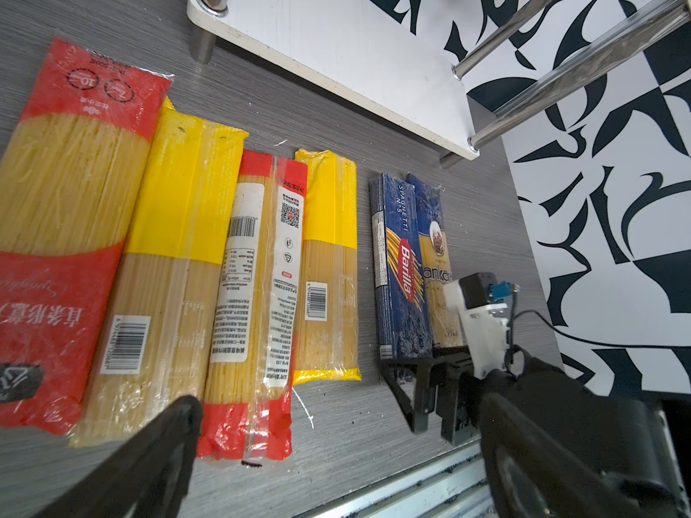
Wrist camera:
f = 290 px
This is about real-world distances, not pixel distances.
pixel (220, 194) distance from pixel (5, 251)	14.6 cm.
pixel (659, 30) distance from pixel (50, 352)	66.0 cm.
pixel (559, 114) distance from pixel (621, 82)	12.1 cm.
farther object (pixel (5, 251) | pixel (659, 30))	Pixel (659, 30).
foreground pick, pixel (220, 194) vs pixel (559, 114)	Pixel (220, 194).
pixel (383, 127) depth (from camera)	50.3 cm.
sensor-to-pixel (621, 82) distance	67.9 cm.
